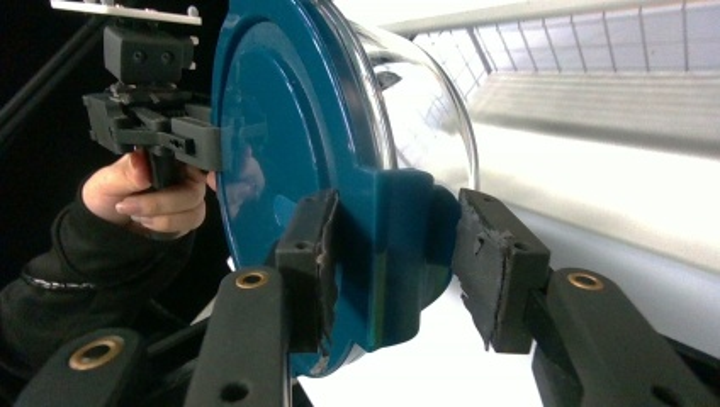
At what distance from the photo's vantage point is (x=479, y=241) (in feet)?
0.278

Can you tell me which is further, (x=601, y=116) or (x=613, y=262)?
(x=601, y=116)

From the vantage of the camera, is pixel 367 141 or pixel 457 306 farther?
pixel 457 306

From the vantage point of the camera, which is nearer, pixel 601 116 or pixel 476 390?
pixel 476 390

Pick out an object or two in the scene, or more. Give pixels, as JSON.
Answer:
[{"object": "teal lid", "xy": [289, 128]}]

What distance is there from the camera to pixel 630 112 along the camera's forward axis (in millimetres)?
295

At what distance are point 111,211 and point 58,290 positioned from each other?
4.13 inches

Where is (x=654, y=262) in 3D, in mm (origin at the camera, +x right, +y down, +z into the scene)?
(193, 39, 240)

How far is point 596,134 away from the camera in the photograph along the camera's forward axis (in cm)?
30.2

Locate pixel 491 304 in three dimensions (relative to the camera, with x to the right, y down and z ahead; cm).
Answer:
(2.8, 2.1, 7.7)

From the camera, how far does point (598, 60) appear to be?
34.9 cm

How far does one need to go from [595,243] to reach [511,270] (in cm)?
24.4

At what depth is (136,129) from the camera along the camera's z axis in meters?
0.209

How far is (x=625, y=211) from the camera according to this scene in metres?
0.256

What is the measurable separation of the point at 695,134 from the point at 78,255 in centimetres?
48.6

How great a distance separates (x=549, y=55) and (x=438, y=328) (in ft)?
1.020

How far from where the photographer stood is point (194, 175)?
0.913ft

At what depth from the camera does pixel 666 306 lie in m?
0.224
